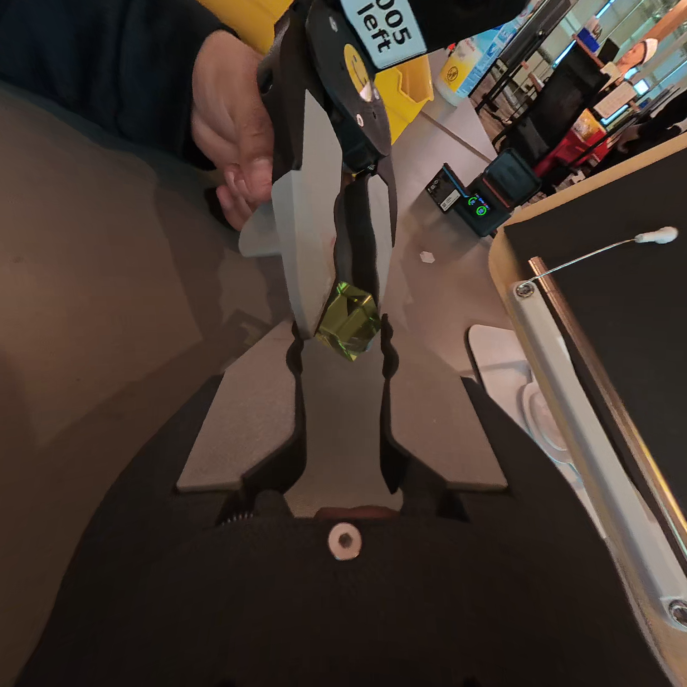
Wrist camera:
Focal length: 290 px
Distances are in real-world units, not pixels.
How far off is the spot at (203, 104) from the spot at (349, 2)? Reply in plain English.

About 3.5 in, straight-line.

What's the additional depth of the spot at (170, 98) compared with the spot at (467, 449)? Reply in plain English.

Something like 4.0 in.

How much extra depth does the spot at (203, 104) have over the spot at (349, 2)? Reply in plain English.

By about 1.0 in.

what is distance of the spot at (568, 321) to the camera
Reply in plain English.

Roughly 8.0 in from the viewpoint.

